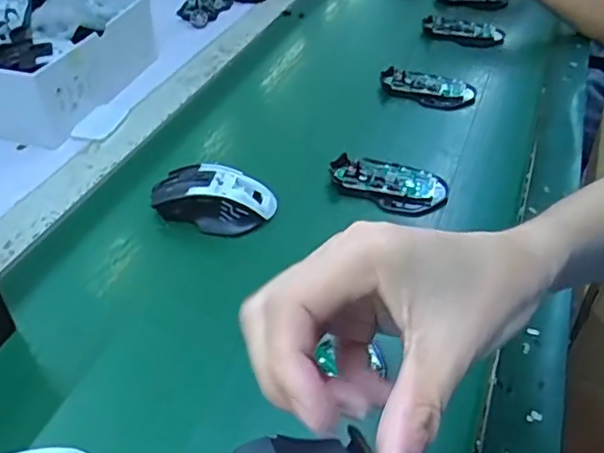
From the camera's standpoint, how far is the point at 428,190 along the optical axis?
58.5cm

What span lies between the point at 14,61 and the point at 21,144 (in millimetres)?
96

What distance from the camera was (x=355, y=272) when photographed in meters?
0.201

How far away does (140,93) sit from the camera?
73.8 cm

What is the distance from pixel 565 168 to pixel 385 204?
20.8cm

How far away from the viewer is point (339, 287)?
199 mm

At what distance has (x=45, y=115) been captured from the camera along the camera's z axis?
2.074ft

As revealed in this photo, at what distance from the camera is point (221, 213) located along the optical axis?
0.545 metres

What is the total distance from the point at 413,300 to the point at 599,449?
505 mm

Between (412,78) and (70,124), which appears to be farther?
(412,78)

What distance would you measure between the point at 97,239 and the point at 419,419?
92.8 cm

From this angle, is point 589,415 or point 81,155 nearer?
point 589,415

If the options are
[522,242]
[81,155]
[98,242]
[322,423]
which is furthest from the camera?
[98,242]

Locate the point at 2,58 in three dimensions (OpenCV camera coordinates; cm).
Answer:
(-33.9, -19.0, 68.4)

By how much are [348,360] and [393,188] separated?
14.15 inches

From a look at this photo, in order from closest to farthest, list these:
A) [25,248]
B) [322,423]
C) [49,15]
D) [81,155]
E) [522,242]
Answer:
[322,423] < [522,242] < [25,248] < [81,155] < [49,15]

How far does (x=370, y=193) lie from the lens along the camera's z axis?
583mm

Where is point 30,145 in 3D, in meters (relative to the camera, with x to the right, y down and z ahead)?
(-0.297, -0.089, 0.660)

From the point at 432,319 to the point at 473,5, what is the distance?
0.837m

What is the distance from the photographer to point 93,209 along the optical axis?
1012mm

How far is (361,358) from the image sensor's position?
0.247 metres

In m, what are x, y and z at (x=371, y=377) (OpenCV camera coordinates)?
(0.028, 0.061, 0.243)

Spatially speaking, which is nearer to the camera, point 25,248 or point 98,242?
point 25,248
